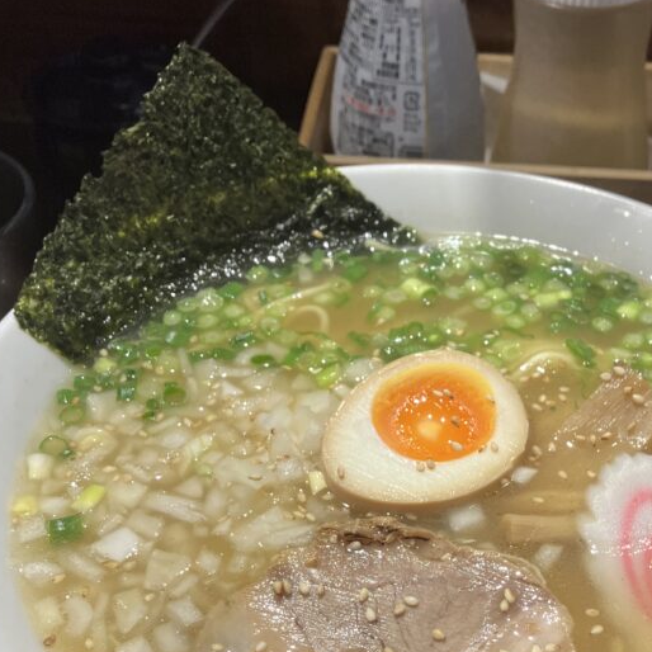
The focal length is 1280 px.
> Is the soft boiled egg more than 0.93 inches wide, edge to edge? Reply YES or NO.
YES.
